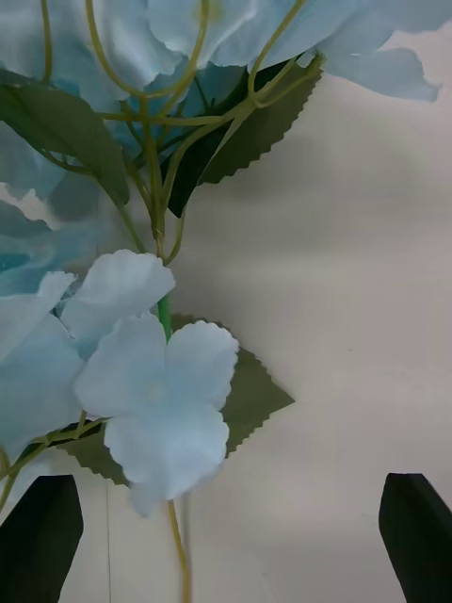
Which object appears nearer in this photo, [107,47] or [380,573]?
[107,47]

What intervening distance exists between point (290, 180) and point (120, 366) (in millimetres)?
113

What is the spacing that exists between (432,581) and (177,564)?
0.398ft

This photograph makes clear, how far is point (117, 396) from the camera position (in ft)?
0.30

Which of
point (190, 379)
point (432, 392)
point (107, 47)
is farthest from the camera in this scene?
point (432, 392)

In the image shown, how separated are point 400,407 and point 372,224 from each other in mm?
79

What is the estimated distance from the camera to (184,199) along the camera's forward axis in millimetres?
123

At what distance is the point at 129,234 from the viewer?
16.8 centimetres

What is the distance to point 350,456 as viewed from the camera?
0.519 ft

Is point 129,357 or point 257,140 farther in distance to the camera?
point 257,140

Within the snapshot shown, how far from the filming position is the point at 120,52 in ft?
0.25

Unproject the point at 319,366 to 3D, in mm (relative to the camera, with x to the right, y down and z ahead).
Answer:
(43, 28, 160)

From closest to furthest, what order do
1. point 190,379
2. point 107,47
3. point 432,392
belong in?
point 107,47, point 190,379, point 432,392

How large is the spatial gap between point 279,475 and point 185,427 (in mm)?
84

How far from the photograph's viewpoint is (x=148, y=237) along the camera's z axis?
0.17 meters

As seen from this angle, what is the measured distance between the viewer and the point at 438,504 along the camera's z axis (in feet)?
0.28

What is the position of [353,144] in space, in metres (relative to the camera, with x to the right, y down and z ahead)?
(0.058, -0.069, 0.160)

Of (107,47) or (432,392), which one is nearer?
(107,47)

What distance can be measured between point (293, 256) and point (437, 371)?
78 mm

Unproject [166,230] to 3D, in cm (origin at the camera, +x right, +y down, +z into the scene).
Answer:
(-2.5, -3.3, 16.7)

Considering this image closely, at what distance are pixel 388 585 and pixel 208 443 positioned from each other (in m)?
0.13

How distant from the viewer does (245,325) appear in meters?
0.16

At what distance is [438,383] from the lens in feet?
0.51
